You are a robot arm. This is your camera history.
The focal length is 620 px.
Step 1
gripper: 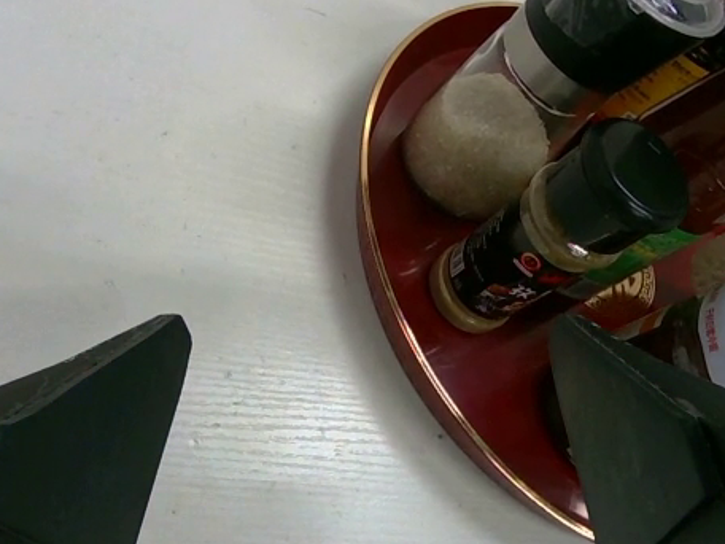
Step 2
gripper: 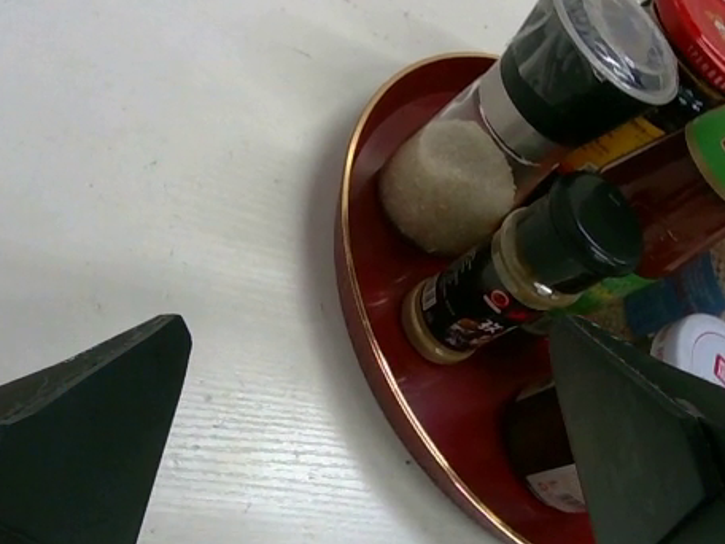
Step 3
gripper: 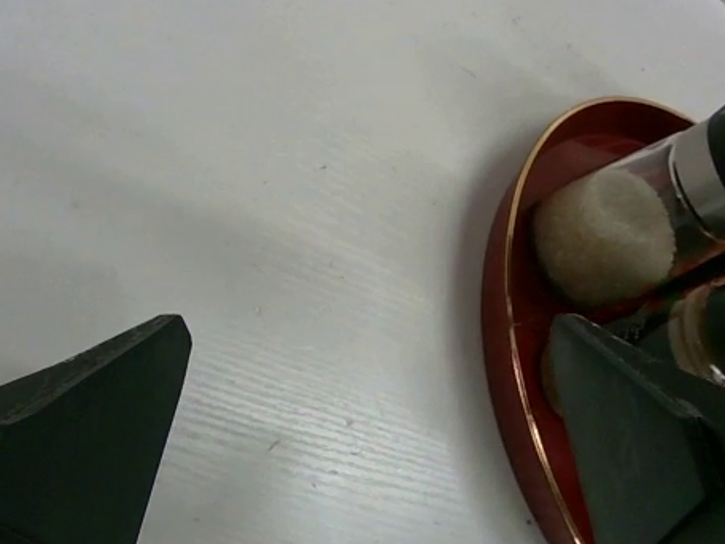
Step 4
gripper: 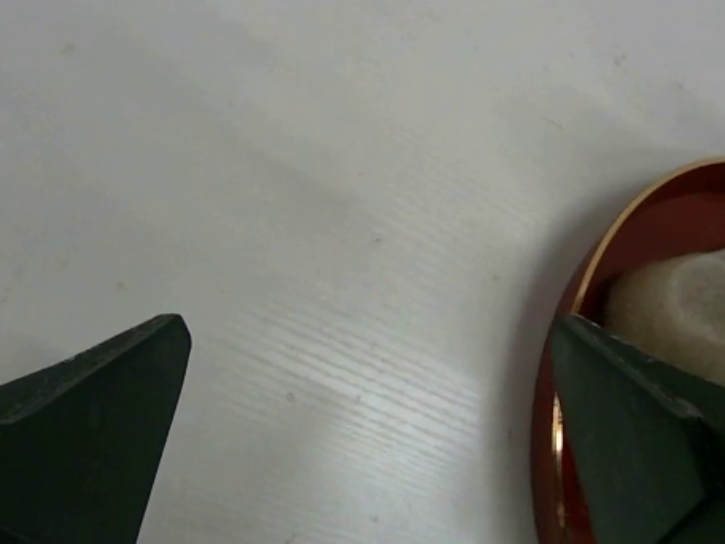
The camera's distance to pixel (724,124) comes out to thirteen inches.
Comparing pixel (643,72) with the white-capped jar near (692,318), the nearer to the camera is the white-capped jar near (692,318).
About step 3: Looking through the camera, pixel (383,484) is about nine inches away.
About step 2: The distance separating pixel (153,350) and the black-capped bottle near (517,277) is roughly five inches.
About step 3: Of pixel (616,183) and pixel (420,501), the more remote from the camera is pixel (616,183).
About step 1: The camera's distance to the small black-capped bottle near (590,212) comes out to seven inches.
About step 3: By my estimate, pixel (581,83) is fourteen inches from the camera.
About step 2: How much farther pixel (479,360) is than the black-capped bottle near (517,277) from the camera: three inches.
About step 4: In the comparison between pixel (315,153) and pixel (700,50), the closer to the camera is pixel (315,153).
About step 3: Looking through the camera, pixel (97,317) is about eight inches away.
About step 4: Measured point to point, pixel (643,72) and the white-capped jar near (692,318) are six inches apart.
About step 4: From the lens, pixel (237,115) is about nine inches away.
